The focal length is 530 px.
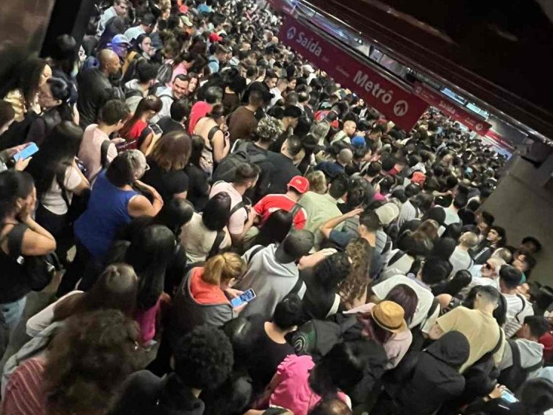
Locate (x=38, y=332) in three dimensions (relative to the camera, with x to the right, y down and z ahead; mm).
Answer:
(-1160, 606, 2523)

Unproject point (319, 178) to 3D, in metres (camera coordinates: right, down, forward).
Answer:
(0.44, -0.30, 5.38)

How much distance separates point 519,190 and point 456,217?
488 cm

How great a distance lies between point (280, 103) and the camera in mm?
8325

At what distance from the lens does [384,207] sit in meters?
5.84

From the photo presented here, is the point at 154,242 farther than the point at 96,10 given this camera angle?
No

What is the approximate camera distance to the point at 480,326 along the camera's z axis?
4.36 meters

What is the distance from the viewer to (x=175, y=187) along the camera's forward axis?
13.6ft

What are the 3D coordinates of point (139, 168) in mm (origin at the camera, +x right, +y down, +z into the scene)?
(-1007, -287, 3849)

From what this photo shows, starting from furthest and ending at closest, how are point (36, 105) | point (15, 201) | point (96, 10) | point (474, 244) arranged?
point (96, 10), point (474, 244), point (36, 105), point (15, 201)

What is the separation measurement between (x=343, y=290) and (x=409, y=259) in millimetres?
1452

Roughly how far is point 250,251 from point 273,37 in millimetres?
14425

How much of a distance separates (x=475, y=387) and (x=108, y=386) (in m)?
3.41

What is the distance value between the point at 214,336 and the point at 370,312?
5.84ft

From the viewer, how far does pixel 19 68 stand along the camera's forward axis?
4.24 metres

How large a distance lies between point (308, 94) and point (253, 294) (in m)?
7.98

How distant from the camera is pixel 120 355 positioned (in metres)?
2.03

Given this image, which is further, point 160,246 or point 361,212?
point 361,212

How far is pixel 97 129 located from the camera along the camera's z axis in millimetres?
4157

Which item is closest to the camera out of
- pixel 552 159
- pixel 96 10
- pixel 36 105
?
pixel 36 105

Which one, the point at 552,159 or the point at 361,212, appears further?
the point at 552,159

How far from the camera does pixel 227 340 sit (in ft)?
8.00

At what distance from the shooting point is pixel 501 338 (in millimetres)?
4506
